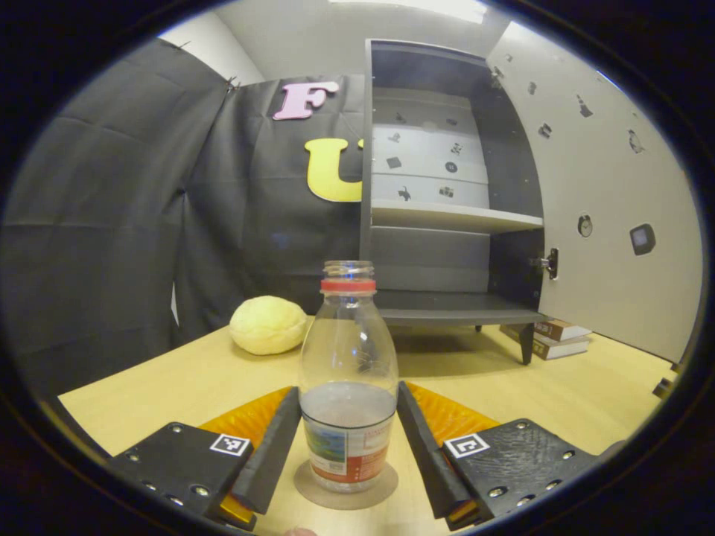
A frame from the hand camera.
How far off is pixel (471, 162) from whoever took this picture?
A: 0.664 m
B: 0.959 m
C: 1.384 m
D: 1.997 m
A
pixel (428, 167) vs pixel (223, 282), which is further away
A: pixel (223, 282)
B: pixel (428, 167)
A
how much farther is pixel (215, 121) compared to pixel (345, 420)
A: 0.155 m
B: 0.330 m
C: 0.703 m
C
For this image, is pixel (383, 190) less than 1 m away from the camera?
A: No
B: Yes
B
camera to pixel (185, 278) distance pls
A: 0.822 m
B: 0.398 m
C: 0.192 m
A
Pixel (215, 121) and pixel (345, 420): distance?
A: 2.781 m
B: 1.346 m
B
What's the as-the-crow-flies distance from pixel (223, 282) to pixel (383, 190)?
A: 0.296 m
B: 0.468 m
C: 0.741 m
C
